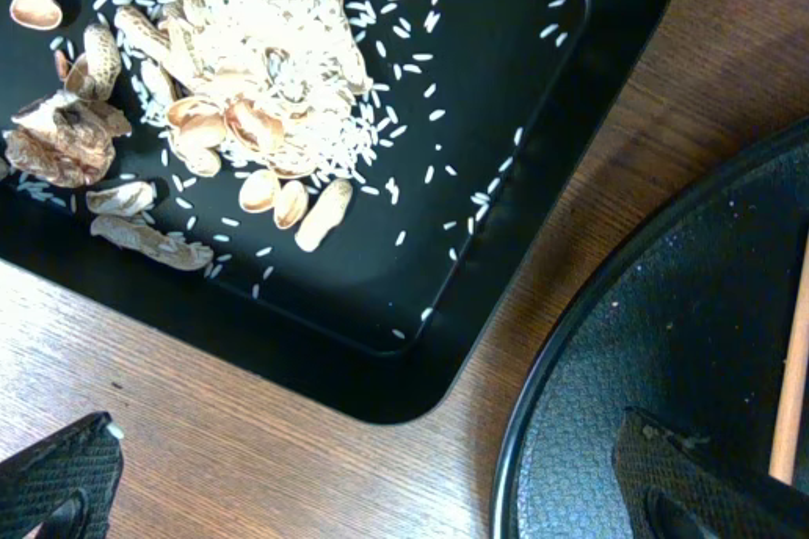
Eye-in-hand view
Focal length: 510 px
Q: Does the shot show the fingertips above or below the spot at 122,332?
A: below
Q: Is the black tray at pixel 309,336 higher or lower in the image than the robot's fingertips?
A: higher
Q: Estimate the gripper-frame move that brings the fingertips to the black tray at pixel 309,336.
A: 25 mm to the left, 53 mm down, 110 mm forward
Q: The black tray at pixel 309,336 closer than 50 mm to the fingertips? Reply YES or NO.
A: NO
